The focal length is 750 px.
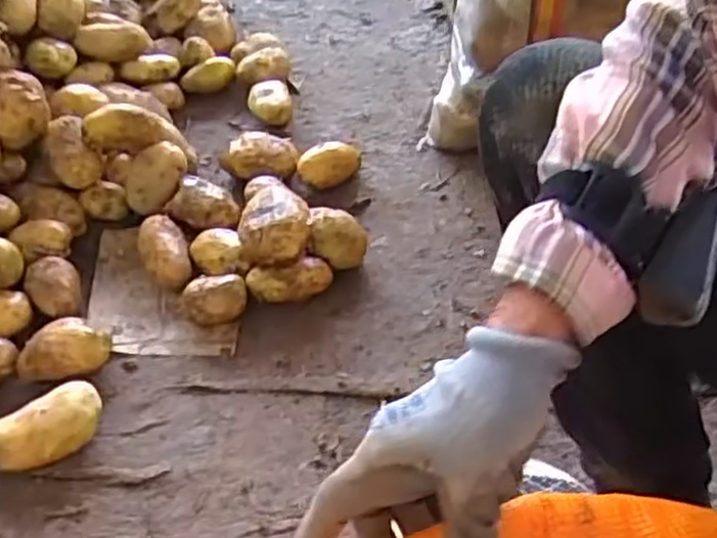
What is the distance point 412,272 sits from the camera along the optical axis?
903mm

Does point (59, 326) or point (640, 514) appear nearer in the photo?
point (640, 514)

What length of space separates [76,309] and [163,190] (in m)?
0.220

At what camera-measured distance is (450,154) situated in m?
1.036

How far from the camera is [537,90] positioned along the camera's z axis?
0.470 m

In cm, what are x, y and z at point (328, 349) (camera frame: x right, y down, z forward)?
(-3.2, 8.8, 82.8)

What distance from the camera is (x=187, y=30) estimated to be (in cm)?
116.2

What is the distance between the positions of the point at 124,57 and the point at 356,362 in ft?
1.904

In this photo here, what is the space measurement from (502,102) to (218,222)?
0.505 metres

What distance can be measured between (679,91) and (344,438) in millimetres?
485

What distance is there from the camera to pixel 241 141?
1.014 m

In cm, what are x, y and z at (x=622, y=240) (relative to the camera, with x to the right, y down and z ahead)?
(13.3, -1.4, 37.3)

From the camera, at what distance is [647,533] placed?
417mm

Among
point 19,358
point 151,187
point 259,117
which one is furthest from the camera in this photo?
point 259,117

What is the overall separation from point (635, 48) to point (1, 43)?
0.803 m

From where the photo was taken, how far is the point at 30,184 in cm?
90.9

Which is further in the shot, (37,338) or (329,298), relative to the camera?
(329,298)

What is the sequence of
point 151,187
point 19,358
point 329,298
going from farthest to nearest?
point 151,187 > point 329,298 > point 19,358

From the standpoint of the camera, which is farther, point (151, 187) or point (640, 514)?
point (151, 187)

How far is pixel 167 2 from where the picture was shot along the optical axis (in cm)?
118.0

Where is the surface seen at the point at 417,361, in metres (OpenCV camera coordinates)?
(0.065, 0.101, 0.817)

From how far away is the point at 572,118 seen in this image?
1.303 ft

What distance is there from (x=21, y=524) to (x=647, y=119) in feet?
2.080
